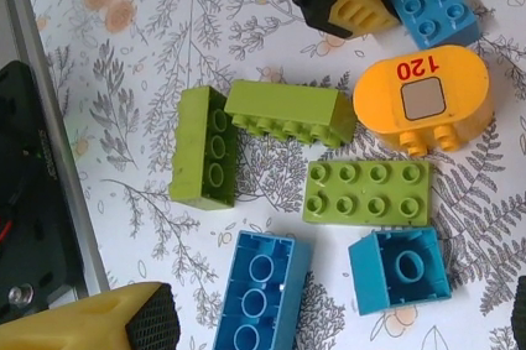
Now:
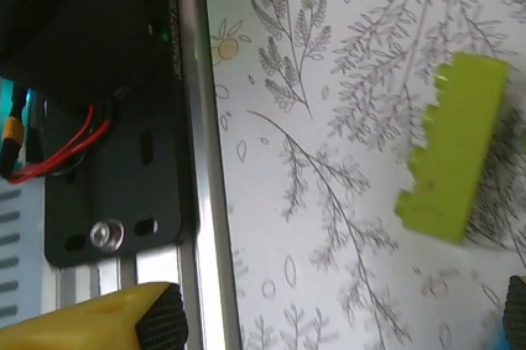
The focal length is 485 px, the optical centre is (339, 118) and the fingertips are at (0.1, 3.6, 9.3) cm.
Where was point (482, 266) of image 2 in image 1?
[247, 213]
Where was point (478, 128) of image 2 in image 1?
[199, 126]
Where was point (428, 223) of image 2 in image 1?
[184, 192]
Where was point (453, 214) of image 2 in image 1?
[195, 180]
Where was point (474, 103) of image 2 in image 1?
[195, 114]
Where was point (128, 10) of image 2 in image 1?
[3, 144]
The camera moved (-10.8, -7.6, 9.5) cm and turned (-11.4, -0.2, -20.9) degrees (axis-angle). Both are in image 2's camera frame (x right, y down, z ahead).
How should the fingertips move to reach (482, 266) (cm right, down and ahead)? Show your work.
Match in image 1: (247, 213)
Lens distortion: small
Without the rotation = (247, 213) rotated by (11.4, 0.2, 20.9) degrees = (240, 79)
Parallax in x = 240 - 482 = -242 px
Pixels from centre = 240 - 339 = -99 px
Depth = (focal length × move right - pixels from centre × move ahead) / parallax = (485 × (-10.8) - (-99) × 9.5) / (-242) = (-5238 - (-940.5)) / (-242) = -4297.5 / (-242) = 17.8 cm
Right of the camera = (x - centre x) × depth / focal length = (482 - 339) × 17.8 / 485 = 5.2 cm
Down from the camera = (y - centre y) × depth / focal length = (266 - 118) × 17.8 / 485 = 5.4 cm
From the fingertips = (right, down, depth) - fingertips = (5.2, 5.4, 17.8) - (0.1, 3.6, 9.3) = (5.1, 1.8, 8.5) cm
If I closed now, would that point be between the fingertips? no
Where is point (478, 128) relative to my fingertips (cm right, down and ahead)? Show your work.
Match in image 1: (199, 126)
Lens distortion: small
Without the rotation = (199, 126) rotated by (11.4, 0.2, 20.9) degrees = (221, -21)
Parallax in x = 221 - 478 = -257 px
Pixels from centre = 221 - 339 = -118 px
Depth = (focal length × move right - pixels from centre × move ahead) / parallax = (485 × (-10.8) - (-118) × 9.5) / (-257) = (-5238 - (-1121)) / (-257) = -4117 / (-257) = 16.0 cm
Right of the camera = (x - centre x) × depth / focal length = (478 - 339) × 16.0 / 485 = 4.6 cm
Down from the camera = (y - centre y) × depth / focal length = (128 - 118) × 16.0 / 485 = 0.3 cm
From the fingertips = (right, down, depth) - fingertips = (4.6, 0.3, 16.0) - (0.1, 3.6, 9.3) = (4.5, -3.3, 6.7) cm
If I closed now, would that point be between the fingertips? no
